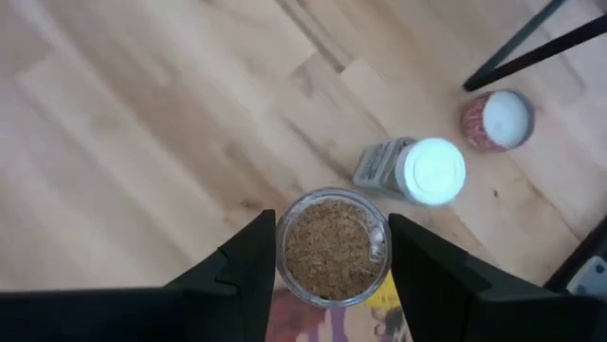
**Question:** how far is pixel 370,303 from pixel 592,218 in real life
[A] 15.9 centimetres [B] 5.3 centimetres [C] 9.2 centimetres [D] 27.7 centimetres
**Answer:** [D]

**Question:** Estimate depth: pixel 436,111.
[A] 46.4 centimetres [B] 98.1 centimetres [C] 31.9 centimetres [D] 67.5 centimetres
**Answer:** [C]

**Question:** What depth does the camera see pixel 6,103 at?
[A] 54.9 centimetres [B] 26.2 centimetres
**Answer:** [B]

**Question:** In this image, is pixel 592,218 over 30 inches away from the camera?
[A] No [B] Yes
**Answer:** [A]

